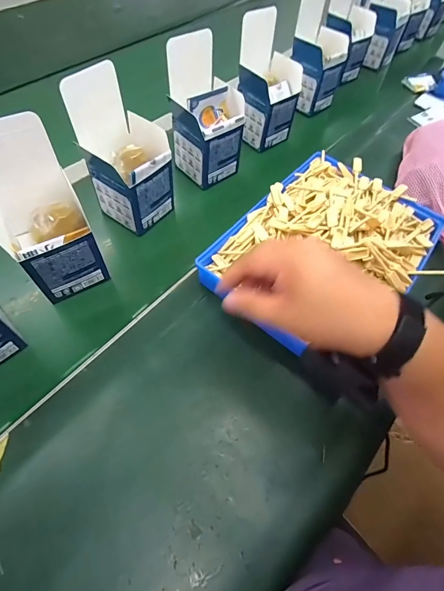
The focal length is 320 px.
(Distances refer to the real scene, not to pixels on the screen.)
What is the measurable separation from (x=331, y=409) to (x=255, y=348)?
0.348 feet

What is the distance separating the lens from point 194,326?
39.7 centimetres

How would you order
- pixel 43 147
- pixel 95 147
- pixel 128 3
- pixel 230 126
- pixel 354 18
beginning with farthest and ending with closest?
1. pixel 128 3
2. pixel 354 18
3. pixel 230 126
4. pixel 95 147
5. pixel 43 147

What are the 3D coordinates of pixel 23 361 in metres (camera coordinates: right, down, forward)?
(-0.250, 0.083, 0.408)

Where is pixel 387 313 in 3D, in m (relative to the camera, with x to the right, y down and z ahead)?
(0.121, 0.013, 0.237)

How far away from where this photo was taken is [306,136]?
0.71 meters

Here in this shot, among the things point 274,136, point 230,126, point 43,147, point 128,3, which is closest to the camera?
point 43,147

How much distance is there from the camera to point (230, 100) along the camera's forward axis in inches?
19.71

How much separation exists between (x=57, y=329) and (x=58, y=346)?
0.079 ft

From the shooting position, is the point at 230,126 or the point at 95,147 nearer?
the point at 95,147

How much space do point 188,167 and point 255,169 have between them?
0.19 metres

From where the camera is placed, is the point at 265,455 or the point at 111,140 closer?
the point at 265,455

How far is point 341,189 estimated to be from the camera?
47.6 cm

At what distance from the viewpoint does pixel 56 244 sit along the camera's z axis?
1.154ft

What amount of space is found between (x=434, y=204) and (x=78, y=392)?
1.848ft

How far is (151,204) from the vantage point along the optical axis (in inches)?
18.07

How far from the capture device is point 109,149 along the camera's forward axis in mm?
427

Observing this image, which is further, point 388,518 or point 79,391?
point 388,518

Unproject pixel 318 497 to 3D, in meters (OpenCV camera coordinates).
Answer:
(0.100, 0.211, 0.338)

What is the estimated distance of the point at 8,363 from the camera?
393 millimetres

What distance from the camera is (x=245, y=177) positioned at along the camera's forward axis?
26.13 inches

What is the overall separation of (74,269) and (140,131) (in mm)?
216

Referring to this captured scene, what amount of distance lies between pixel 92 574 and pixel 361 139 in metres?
0.79
